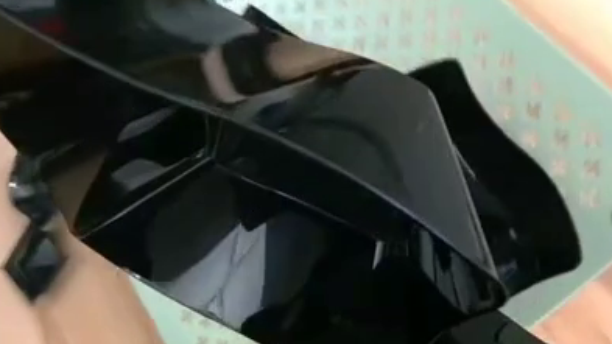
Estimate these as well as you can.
I'm trying to figure out if the surface at x=489, y=106 or the surface at x=443, y=259 is closer to the camera. Which?
surface at x=443, y=259

How far does the camera sit from the surface at x=587, y=298? In centimeters, please. A rough figure will do. Leave out the unit.
30

depth from camera for the surface at x=349, y=315
In centimeters, please. A rough figure will do. Leave out the unit.
8

Tell me how far into the scene the surface at x=508, y=67 sits, measured from the camera. In centimeters, please. A rough figure will do. Leave out the unit.
20

The surface at x=295, y=8 — depth? In centimeters, please. A rough figure will do. Leave out the unit.
26

